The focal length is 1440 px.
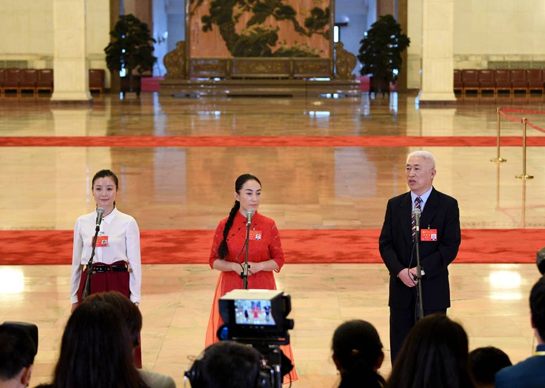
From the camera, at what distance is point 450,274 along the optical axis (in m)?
12.6

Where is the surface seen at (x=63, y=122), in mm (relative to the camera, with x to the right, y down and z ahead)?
(-5272, -1793, 36359)

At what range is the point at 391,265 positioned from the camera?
26.3 feet

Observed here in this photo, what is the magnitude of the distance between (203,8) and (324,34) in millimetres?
5030

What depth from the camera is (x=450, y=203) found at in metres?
8.16

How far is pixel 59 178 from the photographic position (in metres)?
21.4

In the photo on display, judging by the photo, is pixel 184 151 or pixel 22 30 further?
pixel 22 30

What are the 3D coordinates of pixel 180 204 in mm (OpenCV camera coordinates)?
(-1159, 133, 18101)

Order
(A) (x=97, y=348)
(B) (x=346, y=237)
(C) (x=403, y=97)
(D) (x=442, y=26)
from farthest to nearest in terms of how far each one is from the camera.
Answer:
(C) (x=403, y=97), (D) (x=442, y=26), (B) (x=346, y=237), (A) (x=97, y=348)

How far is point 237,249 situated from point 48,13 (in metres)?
51.0

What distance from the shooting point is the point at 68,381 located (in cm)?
459

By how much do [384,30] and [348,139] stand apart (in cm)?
2386

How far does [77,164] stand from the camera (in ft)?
77.7

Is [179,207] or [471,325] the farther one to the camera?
[179,207]

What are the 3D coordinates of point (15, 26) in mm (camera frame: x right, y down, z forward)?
(-10311, -6692, 57872)

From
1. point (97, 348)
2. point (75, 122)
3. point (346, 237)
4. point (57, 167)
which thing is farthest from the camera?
point (75, 122)

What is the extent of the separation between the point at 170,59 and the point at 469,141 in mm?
30482

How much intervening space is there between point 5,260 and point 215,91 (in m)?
42.6

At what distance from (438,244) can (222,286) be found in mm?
1316

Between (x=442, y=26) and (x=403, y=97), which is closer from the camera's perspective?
(x=442, y=26)

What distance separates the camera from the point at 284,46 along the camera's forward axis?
58758 millimetres

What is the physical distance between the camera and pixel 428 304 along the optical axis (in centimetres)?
807

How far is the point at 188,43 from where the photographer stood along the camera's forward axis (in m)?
58.0
